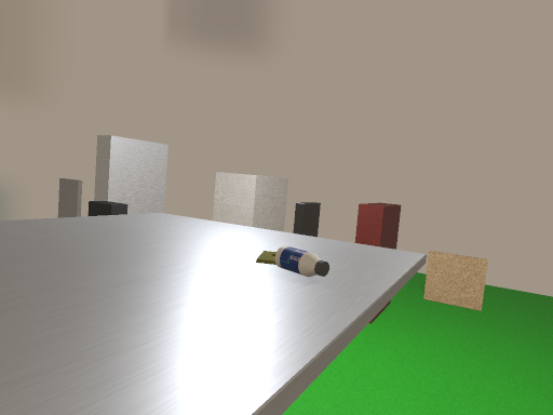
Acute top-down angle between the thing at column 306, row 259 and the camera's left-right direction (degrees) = 48
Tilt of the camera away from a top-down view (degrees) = 86
